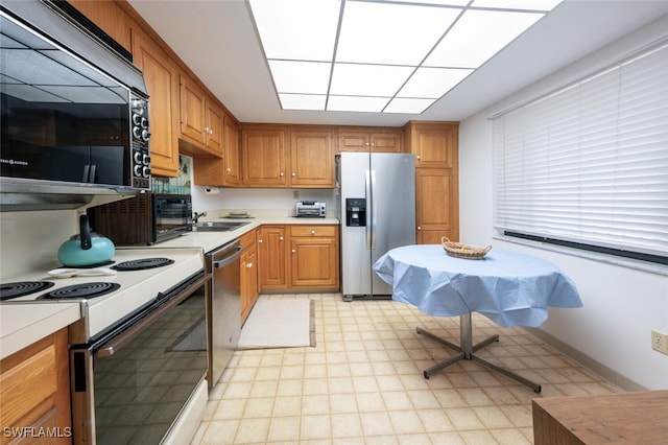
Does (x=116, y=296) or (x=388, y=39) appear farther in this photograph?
(x=388, y=39)

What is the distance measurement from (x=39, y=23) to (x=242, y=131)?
2.82 metres

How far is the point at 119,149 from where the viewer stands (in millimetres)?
1106

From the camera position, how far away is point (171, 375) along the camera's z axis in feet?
3.70

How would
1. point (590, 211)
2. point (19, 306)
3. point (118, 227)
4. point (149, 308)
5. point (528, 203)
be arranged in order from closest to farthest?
point (19, 306), point (149, 308), point (118, 227), point (590, 211), point (528, 203)

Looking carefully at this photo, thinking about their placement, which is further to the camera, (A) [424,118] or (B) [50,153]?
(A) [424,118]

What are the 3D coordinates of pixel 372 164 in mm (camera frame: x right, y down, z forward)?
(460, -699, 3205)

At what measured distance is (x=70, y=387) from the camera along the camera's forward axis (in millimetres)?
712

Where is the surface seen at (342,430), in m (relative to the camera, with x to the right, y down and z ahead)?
(0.05, 1.06, 1.36)

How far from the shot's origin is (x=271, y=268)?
3.33 meters

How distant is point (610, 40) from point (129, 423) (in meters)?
3.17

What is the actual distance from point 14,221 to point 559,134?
331 centimetres

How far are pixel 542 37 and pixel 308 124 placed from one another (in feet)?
8.23

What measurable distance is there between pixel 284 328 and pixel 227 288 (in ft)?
2.90

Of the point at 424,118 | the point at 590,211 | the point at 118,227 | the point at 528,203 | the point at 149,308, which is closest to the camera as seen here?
the point at 149,308

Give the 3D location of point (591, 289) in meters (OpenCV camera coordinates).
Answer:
(1.80, 0.47, 1.86)

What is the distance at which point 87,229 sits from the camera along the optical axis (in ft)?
3.67

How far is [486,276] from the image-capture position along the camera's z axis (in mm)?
1398

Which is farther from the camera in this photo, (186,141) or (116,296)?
(186,141)

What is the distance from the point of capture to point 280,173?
11.8ft

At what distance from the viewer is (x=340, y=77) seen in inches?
88.1

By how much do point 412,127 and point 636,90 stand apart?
203cm

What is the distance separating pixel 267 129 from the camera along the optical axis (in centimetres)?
352
